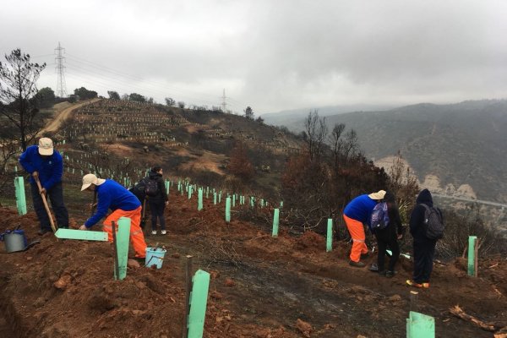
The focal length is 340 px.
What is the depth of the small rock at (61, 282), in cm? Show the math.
Endpoints: (56, 288), (70, 276)
Real span ≈ 21.4 cm
Apparent span = √((70 − 56)² + (288 − 276)²) = 18 px
Distance = focal length × real span / apparent span = 340 × 21.4 / 18 = 404.2 cm
